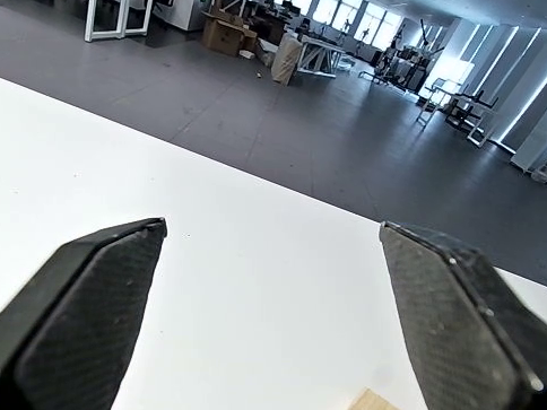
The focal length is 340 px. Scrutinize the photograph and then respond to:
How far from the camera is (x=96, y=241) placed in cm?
7.3

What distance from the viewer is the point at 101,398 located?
66mm

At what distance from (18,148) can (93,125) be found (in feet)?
0.318

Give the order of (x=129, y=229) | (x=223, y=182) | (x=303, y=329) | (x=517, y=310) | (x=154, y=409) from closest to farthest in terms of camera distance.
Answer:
(x=517, y=310) < (x=129, y=229) < (x=154, y=409) < (x=303, y=329) < (x=223, y=182)

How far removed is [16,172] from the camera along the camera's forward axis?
0.297m

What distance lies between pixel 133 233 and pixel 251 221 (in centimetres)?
27.8

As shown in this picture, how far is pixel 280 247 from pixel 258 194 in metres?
0.095

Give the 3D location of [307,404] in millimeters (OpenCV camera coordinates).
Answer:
(22, 127, 213)

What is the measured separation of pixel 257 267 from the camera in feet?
1.003

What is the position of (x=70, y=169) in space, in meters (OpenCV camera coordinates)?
(-0.188, -0.032, 0.325)

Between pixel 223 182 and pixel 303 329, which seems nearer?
pixel 303 329

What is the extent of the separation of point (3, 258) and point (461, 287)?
0.267 metres

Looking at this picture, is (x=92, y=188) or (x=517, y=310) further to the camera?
(x=92, y=188)

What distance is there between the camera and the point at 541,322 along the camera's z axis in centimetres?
5.5

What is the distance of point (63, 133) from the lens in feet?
1.224

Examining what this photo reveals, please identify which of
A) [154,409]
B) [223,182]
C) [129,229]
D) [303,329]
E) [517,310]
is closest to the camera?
[517,310]

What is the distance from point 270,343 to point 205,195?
184mm

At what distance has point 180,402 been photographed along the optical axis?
18.6 cm

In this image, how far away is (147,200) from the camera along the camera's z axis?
1.083 ft

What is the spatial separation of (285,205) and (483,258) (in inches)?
13.90

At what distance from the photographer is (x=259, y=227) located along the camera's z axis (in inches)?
14.12

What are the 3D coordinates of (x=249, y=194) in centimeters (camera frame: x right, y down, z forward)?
(-2.9, -1.2, 40.7)

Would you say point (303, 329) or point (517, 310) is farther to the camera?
point (303, 329)
